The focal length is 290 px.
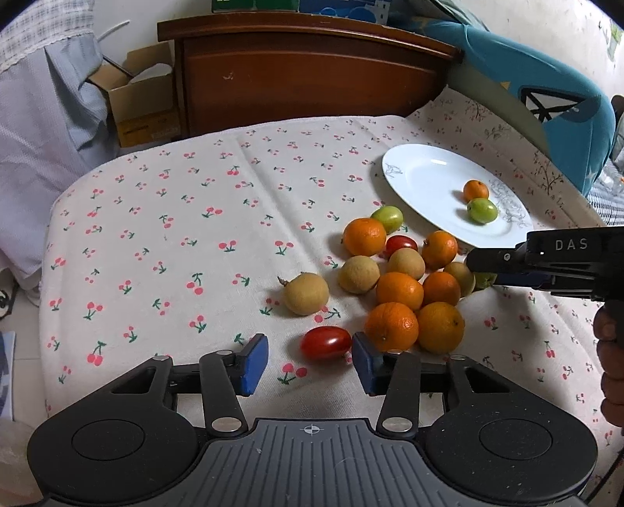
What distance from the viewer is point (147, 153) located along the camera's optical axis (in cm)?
29.0

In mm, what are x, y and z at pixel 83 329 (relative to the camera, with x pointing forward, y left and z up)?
(154, 161, -42)

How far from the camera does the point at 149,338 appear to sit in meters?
0.163

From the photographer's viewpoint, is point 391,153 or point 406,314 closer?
point 406,314

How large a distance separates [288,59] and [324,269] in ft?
1.070

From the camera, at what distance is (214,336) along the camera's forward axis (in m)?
0.172

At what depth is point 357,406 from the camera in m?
0.153

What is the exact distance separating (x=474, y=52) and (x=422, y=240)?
39.8cm

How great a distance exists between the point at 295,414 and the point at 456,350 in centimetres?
12.0

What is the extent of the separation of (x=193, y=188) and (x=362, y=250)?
174mm

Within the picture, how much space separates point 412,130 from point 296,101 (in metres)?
0.198

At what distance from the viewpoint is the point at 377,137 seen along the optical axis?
384 mm

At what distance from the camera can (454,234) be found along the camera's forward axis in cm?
24.2

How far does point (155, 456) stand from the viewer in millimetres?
45

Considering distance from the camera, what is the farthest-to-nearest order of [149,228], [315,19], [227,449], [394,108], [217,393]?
[394,108], [315,19], [149,228], [217,393], [227,449]

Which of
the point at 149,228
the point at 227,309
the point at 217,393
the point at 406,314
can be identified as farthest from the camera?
the point at 149,228

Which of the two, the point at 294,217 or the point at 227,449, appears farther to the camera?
the point at 294,217

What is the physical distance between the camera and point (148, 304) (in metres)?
0.178

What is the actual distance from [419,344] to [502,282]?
0.104 m

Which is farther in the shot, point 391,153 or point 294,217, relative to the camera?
point 391,153

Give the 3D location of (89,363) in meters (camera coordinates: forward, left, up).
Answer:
(0.141, 0.145, -0.061)

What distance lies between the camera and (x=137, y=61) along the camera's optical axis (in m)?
0.507

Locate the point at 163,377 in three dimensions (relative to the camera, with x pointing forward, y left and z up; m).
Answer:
(0.078, 0.046, -0.034)
